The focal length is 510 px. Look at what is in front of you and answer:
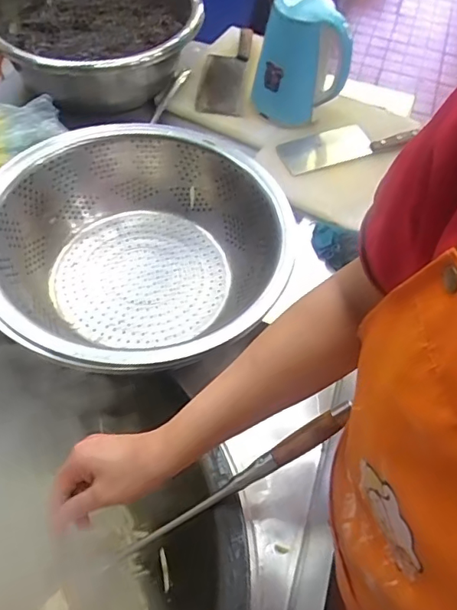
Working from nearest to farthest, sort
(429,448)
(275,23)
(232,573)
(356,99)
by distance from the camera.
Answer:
(429,448) < (232,573) < (275,23) < (356,99)

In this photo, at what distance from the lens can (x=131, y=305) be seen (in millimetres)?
806

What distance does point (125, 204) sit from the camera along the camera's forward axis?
0.906 meters

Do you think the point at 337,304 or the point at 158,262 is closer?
the point at 337,304

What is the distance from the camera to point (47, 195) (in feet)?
2.703

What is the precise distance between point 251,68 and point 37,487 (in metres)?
1.017

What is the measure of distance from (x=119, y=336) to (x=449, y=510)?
568mm

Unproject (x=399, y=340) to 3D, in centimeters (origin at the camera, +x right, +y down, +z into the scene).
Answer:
(10.4, 2.2, 31.3)

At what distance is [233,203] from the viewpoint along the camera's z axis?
0.864m

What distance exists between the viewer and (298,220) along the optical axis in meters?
1.012

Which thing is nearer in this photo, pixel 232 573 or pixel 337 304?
pixel 337 304

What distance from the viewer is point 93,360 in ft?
1.984

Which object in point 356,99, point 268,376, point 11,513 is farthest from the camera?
point 356,99

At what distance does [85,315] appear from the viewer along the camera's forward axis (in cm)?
78.2

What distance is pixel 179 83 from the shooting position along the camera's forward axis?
1.180 meters

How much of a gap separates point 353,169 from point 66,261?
59.9 cm

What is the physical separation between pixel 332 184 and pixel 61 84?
58.0cm

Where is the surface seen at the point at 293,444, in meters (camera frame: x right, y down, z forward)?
(0.080, 0.172, 0.625)

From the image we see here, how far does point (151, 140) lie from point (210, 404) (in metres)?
0.546

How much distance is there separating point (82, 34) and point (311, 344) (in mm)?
1013

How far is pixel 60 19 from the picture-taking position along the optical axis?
1.161m

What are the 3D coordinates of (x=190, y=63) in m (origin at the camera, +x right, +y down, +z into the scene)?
(-0.089, -0.560, 1.190)

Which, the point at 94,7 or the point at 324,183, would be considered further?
the point at 94,7
